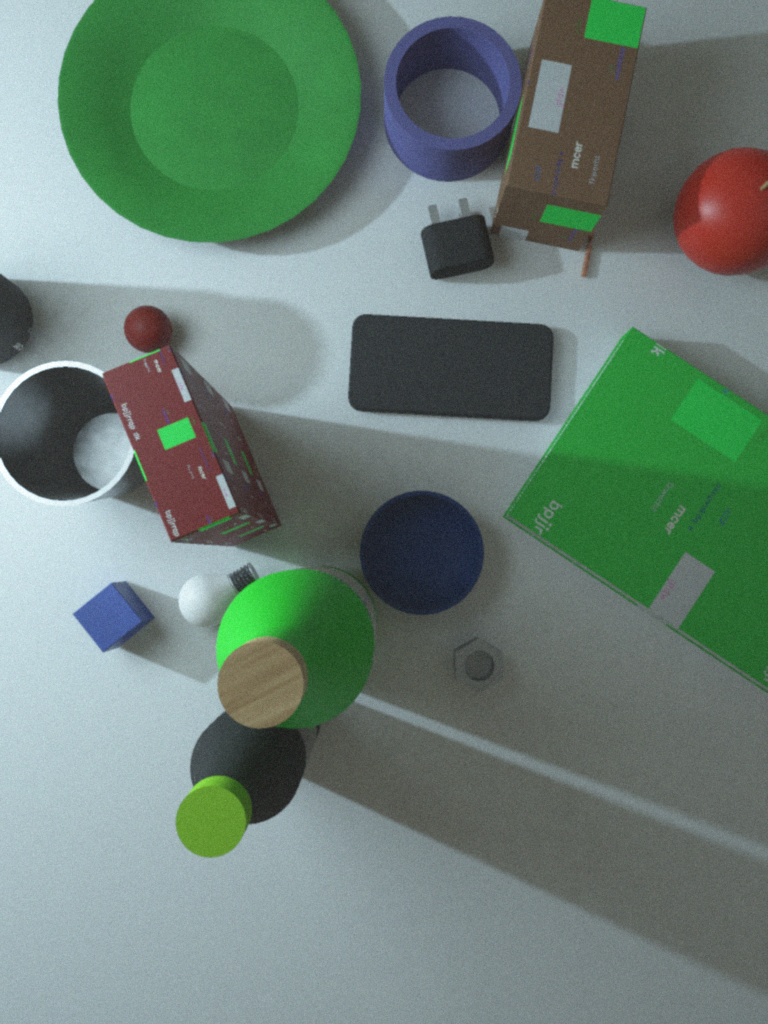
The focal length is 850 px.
camera range to the cup at column 65, row 437 ... 584 mm
the phone at column 451, row 367 depth from viewpoint ... 596 mm
depth of the plug at column 456, row 243 ... 585 mm
